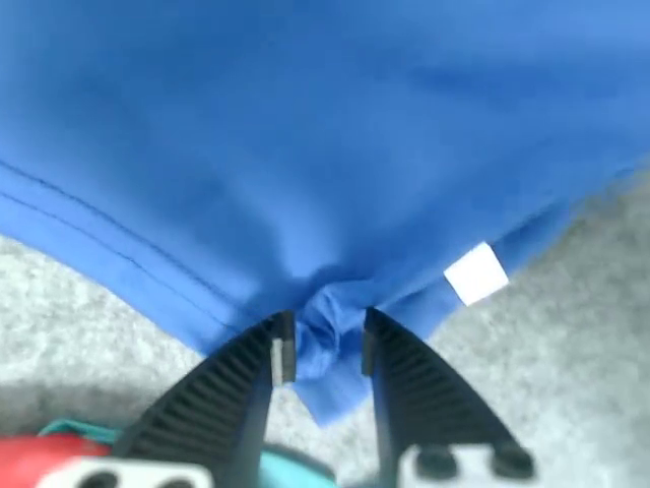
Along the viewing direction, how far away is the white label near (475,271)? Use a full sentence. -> From the lens, the white label near (475,271) is about 13.2cm away.
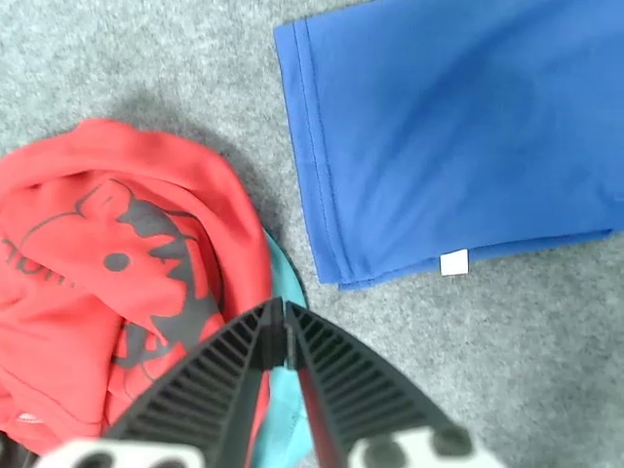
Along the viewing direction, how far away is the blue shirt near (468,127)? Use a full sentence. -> From the lens, the blue shirt near (468,127) is about 23.5cm away.
